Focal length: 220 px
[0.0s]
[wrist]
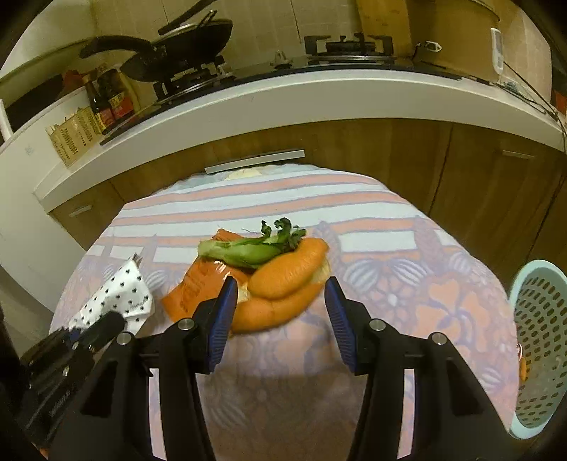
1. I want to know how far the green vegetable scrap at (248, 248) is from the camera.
16.7 cm
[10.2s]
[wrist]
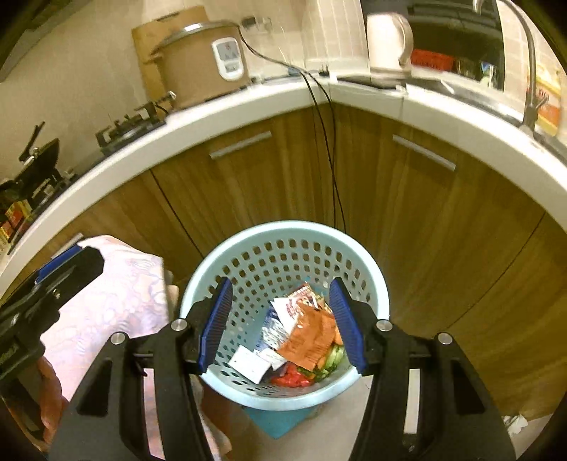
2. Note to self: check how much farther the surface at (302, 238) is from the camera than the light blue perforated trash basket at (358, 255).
6.7 cm
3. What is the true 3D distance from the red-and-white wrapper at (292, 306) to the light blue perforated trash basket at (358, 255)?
16.7 cm
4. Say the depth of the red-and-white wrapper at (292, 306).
38.4 cm
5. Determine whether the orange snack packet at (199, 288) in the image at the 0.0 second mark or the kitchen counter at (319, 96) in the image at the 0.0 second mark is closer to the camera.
The orange snack packet
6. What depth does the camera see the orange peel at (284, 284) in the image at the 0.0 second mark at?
13.6 cm
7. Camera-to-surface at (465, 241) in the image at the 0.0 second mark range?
40.3 cm
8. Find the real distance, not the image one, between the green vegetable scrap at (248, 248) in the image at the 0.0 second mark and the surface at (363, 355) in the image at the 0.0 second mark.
12.0 cm
